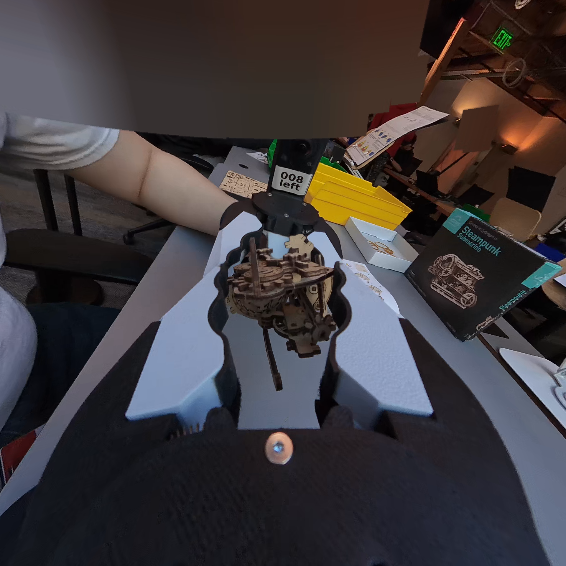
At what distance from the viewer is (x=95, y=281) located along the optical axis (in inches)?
40.48

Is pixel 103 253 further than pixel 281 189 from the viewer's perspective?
Yes

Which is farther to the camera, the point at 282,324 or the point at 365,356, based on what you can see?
the point at 282,324

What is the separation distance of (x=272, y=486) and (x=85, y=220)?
184.1 centimetres

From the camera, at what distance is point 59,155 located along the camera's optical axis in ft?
0.871

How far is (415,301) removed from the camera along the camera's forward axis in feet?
1.574

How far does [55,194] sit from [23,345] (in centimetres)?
179.9

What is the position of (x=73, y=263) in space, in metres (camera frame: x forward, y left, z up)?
(0.389, 0.342, 0.032)

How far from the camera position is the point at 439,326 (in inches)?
17.17

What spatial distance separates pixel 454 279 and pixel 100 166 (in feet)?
1.926

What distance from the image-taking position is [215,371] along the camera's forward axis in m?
0.071

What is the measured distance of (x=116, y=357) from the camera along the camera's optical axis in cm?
20.3

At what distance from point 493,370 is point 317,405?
1.143ft

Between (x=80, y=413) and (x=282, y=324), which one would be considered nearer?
(x=80, y=413)

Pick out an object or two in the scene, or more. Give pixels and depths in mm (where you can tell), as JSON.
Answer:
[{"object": "wooden model", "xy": [281, 294], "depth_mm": 126}, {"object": "white tray", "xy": [379, 248]}, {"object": "dark kit box", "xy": [478, 275], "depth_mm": 408}, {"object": "thin wooden lever", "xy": [272, 361], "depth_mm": 148}, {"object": "wooden parts sheet", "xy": [242, 183], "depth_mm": 648}]

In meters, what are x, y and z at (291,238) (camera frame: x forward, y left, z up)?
(0.156, -0.005, 0.029)

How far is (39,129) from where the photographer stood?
238 millimetres

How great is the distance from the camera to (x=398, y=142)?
3.295 meters
